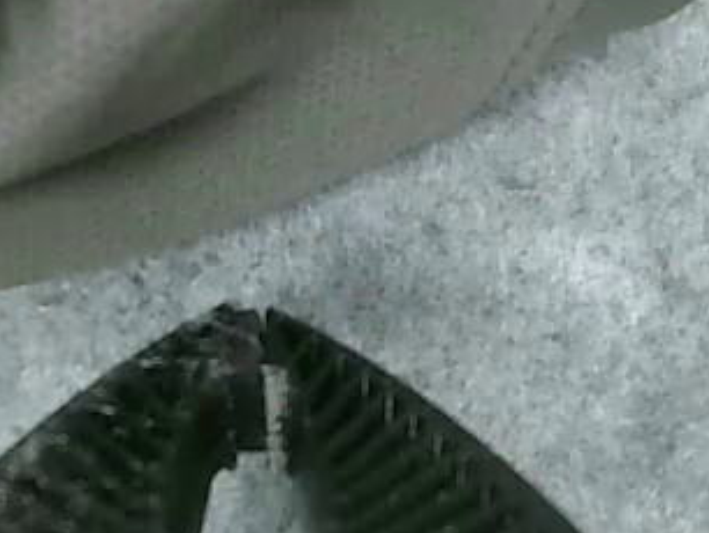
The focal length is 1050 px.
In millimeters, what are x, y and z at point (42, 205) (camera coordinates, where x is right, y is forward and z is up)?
(-36, 122, 7)

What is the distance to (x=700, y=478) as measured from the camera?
14.8 centimetres

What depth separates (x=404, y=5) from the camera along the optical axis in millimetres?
120

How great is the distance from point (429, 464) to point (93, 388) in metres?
0.037

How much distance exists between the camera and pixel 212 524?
14.0 cm

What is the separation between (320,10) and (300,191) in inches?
0.88

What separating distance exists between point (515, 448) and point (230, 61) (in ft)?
0.216

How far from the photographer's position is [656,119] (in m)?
0.146

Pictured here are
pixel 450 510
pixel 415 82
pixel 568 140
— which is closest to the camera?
pixel 450 510

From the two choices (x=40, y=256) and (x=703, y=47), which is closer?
(x=40, y=256)

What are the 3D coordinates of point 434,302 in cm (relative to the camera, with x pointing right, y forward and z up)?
(1.1, 14.3, -0.5)

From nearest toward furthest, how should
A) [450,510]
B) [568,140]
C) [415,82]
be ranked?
[450,510] < [415,82] < [568,140]

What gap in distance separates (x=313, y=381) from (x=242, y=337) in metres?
0.010

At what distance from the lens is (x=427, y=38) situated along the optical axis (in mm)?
120

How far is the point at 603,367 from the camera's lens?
0.479ft

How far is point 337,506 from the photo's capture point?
0.342 ft

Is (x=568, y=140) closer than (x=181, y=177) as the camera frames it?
No

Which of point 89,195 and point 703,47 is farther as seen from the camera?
point 703,47

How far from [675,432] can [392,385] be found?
0.163 feet

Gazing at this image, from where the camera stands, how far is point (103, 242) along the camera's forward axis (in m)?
0.126

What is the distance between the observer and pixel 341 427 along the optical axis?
114 millimetres

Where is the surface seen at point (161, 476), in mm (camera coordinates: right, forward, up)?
(-19, 102, -20)
